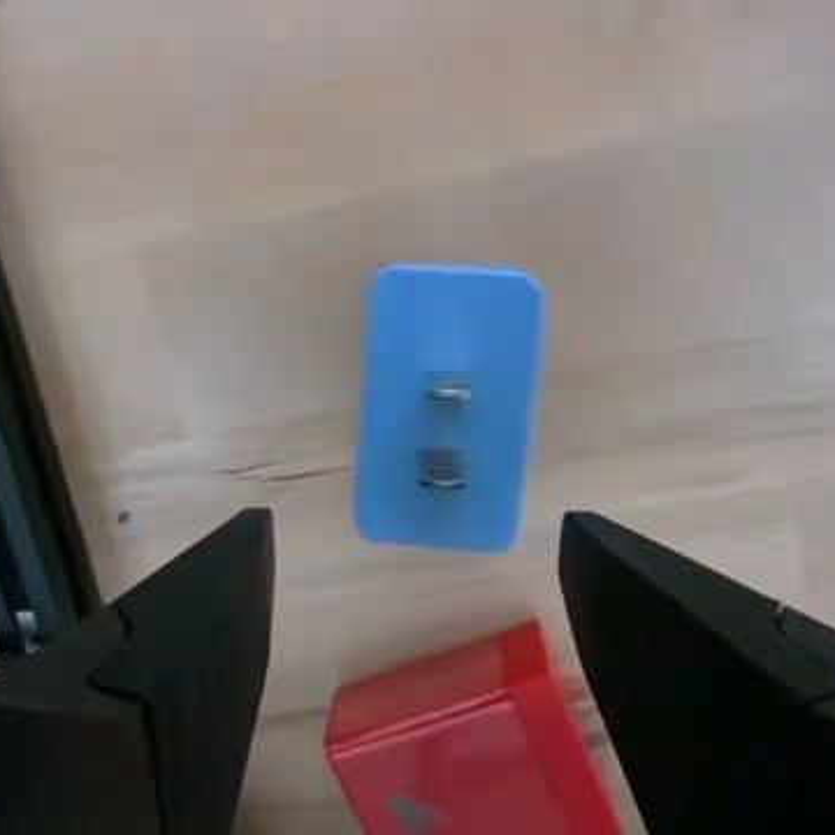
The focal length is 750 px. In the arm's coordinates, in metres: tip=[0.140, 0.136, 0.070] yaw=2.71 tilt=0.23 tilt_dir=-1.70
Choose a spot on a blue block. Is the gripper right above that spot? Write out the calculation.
Blue block: pixel (451, 381)
Going straight down, the gripper lands at: (414, 519)
Error right in the picture ≈ 0.005 m
Error up in the picture ≈ 0.024 m
Picture right, in the arm's axes = (cos(yaw), sin(yaw)) = (cos(2.71), sin(2.71)) = (-0.908, 0.418)
Picture up, in the arm's axes = (-sin(yaw), cos(yaw)) = (-0.418, -0.908)
Move = error right × picture right + error up × picture up = 0.005 × (-0.908, 0.418) + 0.024 × (-0.418, -0.908) = (-0.015, -0.020) m
Goal = tip + move = (0.140, 0.136) + (-0.015, -0.020) = (0.125, 0.116) m
Distance to move = √((-0.015)² + (-0.020)²) = 0.025 m
Lined up (within 0.02 m)? 0.025 ≥ 0.02, so no
